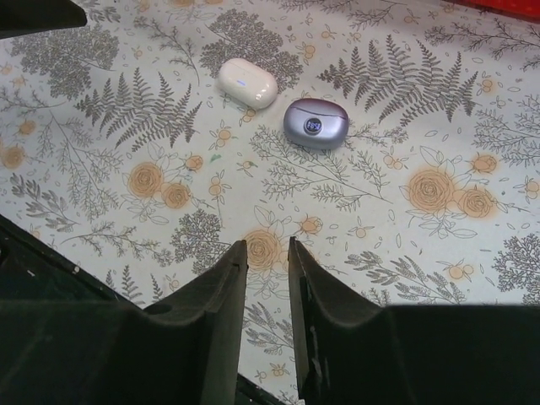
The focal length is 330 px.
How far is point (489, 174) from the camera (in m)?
0.307
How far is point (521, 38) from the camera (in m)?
0.329
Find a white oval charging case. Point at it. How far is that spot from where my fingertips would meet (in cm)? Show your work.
Where the fingertips would meet: pixel (267, 248), depth ≈ 14.9 cm
White oval charging case: pixel (246, 82), depth ≈ 33.5 cm
Ahead = object depth - fingertip depth = 33.5 - 14.9 = 18.6 cm
Right of the fingertips ≈ -2.2 cm
Down from the fingertips ≈ -14.5 cm
Straight-line distance = √(ahead² + right² + down²) = √(18.6² + (-2.2)² + (-14.5)²) = 23.7 cm
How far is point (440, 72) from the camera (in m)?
0.333
